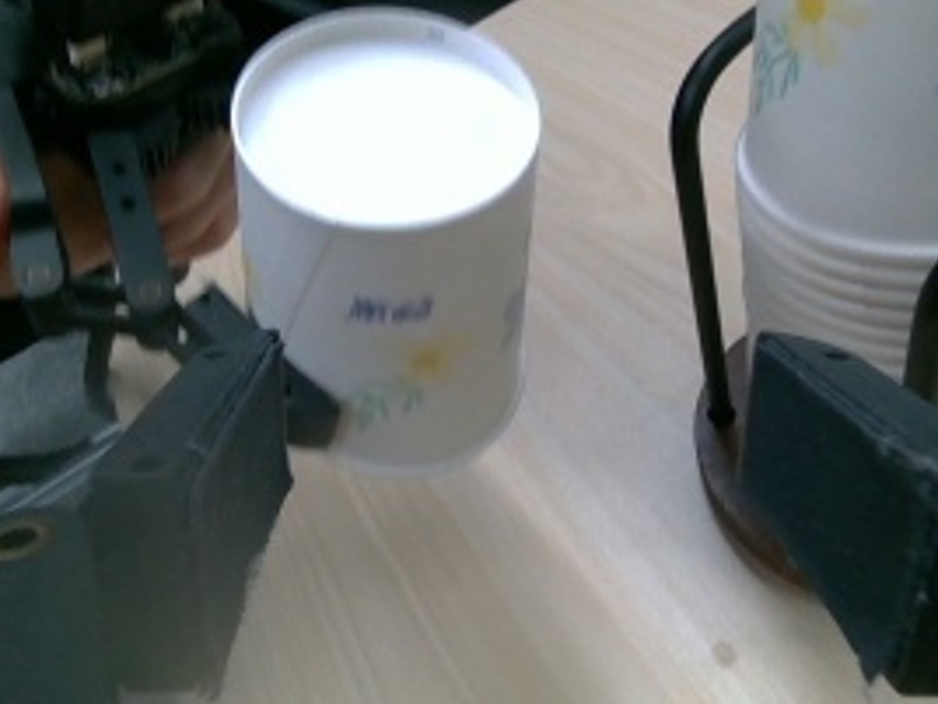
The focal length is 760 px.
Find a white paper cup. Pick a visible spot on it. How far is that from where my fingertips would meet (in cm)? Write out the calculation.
Where the fingertips would meet: pixel (506, 376), depth ≈ 11.2 cm
White paper cup: pixel (383, 106), depth ≈ 13.5 cm
Ahead = object depth - fingertip depth = 13.5 - 11.2 = 2.3 cm
Right of the fingertips ≈ -2.0 cm
Down from the fingertips ≈ -4.6 cm
Distance = √(ahead² + right² + down²) = √(2.3² + (-2.0)² + (-4.6)²) = 5.5 cm
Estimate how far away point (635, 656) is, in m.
0.21
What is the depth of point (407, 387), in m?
0.15
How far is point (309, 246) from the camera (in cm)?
12.5
